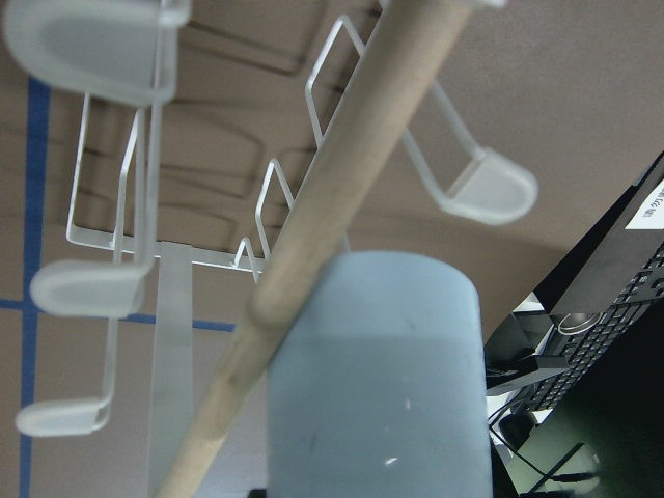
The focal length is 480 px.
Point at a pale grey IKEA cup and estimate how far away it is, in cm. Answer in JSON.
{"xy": [377, 391], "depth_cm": 10.8}
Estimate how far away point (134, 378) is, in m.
0.417
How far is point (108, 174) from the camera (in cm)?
27.9
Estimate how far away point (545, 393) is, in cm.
79.2
